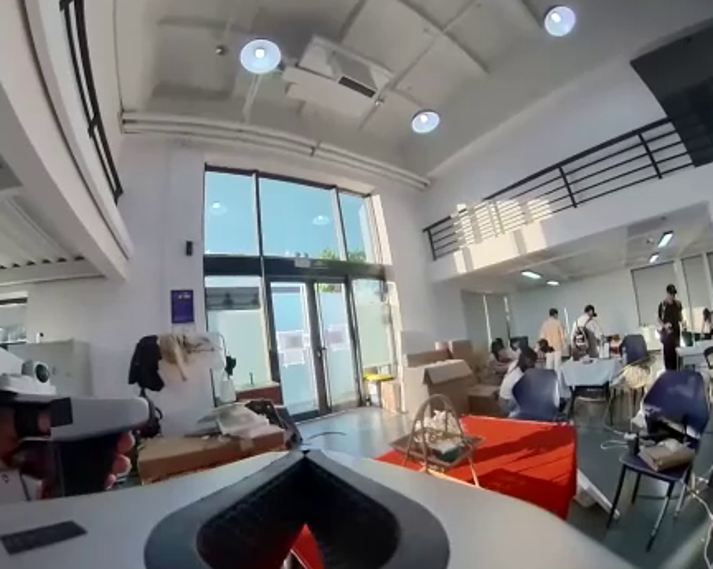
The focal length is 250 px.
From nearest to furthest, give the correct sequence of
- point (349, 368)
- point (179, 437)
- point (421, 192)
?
point (179, 437) < point (349, 368) < point (421, 192)

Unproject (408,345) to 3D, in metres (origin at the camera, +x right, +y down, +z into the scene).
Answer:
(0.824, 0.929, 3.834)

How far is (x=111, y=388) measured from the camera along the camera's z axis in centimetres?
186.3

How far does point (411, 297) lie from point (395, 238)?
1.241 meters

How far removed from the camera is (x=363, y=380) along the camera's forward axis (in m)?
4.177

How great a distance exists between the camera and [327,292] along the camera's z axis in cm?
430.5

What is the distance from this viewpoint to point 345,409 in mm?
3881

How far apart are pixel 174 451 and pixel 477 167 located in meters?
6.351

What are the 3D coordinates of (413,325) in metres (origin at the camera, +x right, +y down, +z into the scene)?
(1.112, 0.777, 4.830)

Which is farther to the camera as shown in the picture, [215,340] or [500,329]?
[500,329]

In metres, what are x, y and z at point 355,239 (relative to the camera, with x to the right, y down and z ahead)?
(-0.009, -0.893, 5.088)

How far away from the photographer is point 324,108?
14.836 ft

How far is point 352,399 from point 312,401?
2.459ft

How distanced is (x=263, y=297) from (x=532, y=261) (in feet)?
15.722

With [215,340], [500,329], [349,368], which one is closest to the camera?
[215,340]

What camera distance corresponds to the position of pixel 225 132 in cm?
327.6

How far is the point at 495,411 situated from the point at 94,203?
4965mm

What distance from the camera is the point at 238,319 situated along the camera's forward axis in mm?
3312

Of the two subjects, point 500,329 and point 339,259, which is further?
point 500,329

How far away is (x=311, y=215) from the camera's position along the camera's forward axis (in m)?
4.555

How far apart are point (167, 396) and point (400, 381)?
3.276m

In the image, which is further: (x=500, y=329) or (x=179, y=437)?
(x=500, y=329)

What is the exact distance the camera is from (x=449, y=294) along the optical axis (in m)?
5.720
